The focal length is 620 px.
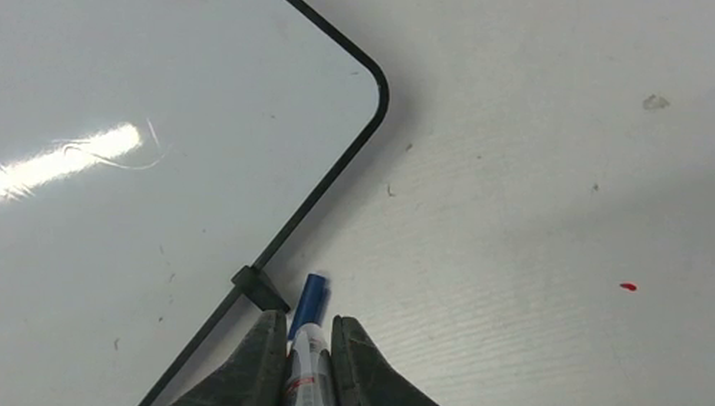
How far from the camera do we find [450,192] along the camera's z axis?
0.357 meters

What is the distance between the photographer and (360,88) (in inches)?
13.70

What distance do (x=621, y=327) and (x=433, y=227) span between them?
10.9cm

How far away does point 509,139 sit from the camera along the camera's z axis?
353mm

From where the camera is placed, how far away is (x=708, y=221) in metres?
0.305

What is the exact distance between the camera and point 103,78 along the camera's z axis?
34.2 centimetres

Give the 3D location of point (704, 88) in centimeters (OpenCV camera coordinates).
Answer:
(17.3, -5.7, 32.4)

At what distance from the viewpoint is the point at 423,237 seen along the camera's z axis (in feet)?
1.163

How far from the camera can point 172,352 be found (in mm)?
361

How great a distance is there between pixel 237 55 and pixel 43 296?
0.589ft

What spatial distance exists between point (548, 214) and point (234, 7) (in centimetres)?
20.0

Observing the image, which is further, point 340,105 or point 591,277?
point 340,105

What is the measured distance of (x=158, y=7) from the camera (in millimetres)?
338

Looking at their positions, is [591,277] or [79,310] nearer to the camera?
[591,277]

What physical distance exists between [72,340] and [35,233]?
6.7 centimetres

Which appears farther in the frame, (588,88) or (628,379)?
(588,88)

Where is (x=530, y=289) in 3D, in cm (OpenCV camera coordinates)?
(8.9, 4.5, 32.5)

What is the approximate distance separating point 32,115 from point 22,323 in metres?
0.121

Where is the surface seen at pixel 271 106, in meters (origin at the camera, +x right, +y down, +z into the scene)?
(-0.048, -0.053, 0.348)

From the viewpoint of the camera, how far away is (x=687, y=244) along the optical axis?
30.5 cm

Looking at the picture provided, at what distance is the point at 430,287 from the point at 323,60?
137 mm
